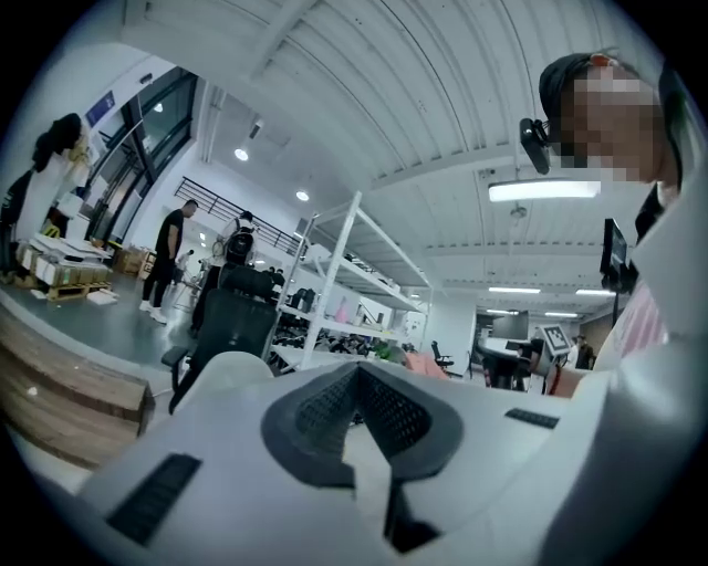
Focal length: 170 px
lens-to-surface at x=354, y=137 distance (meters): 1.5
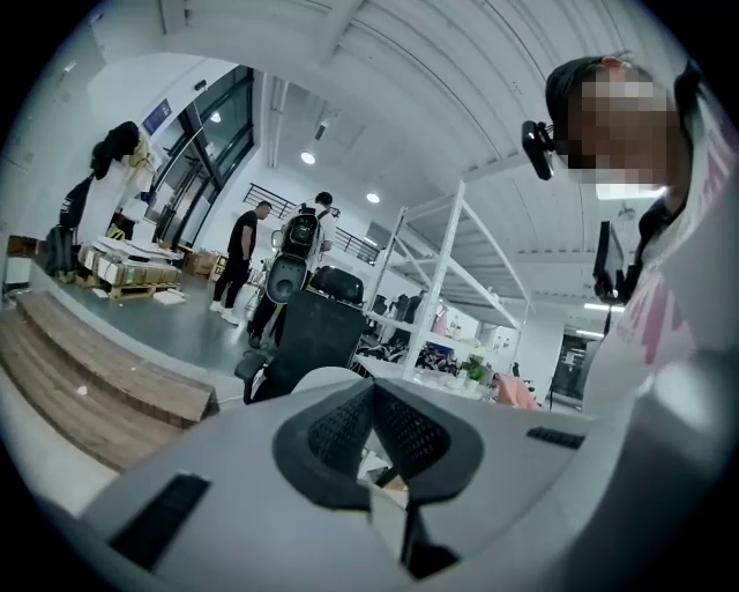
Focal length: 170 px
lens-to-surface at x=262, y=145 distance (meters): 4.0
